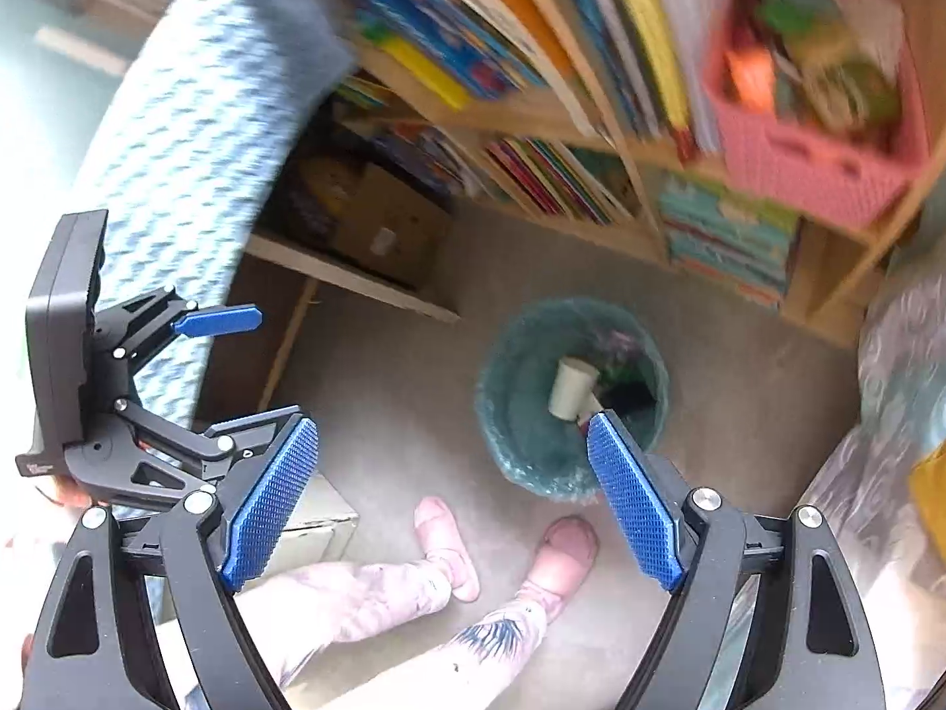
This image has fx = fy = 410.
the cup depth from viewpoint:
0.613 m.
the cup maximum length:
0.103 m.
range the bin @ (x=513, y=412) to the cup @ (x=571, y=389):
0.117 m.
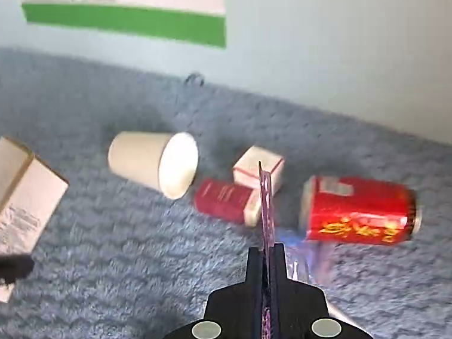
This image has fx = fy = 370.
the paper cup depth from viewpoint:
0.365 m.
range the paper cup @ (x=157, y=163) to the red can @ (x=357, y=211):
0.203 m.
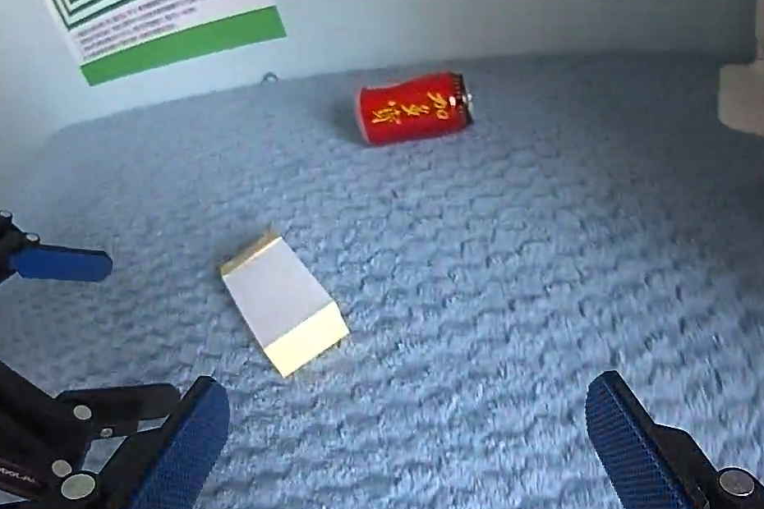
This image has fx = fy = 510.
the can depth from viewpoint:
0.470 m.
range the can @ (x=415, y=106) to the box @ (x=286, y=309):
0.237 m.
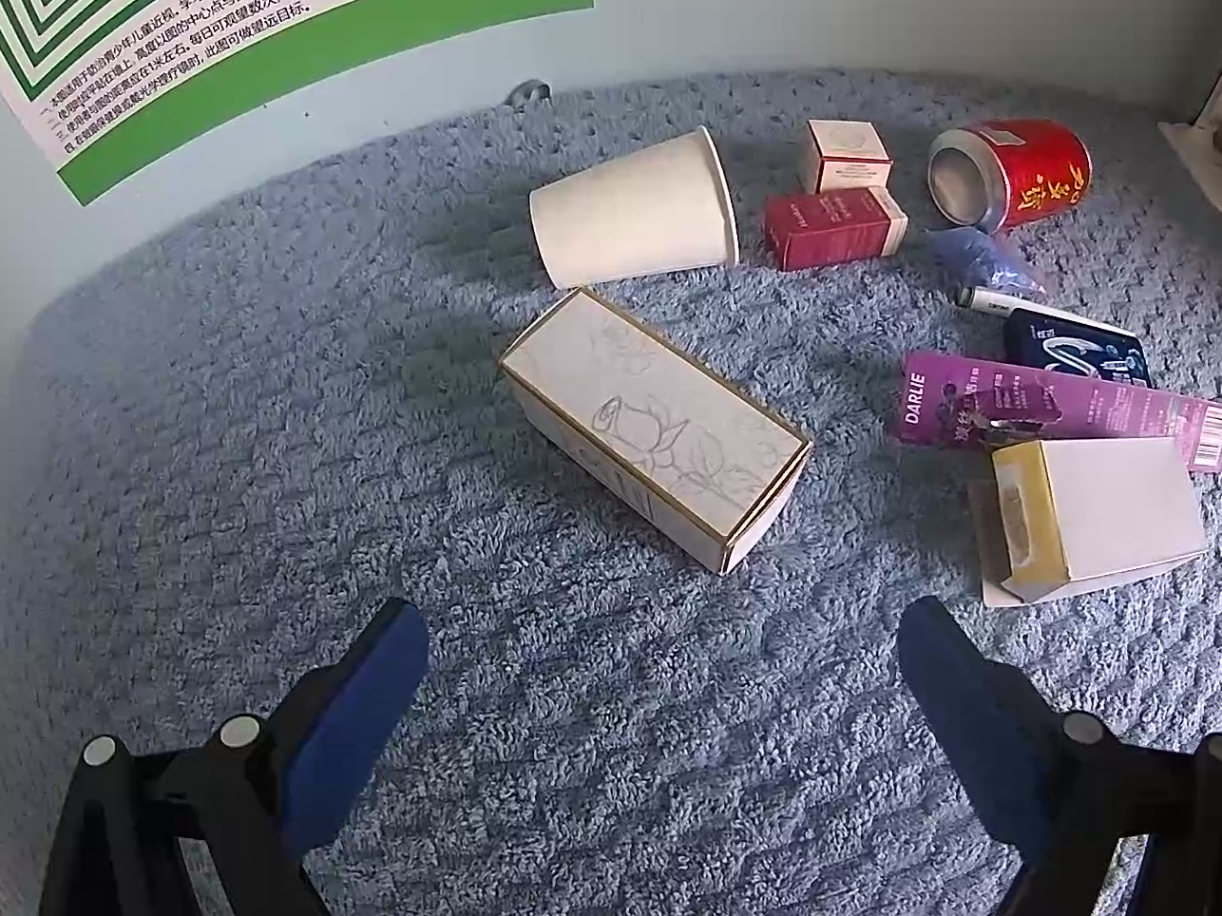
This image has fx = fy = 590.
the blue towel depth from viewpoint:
0.197 m.
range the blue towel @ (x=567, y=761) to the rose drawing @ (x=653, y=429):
0.129 m.
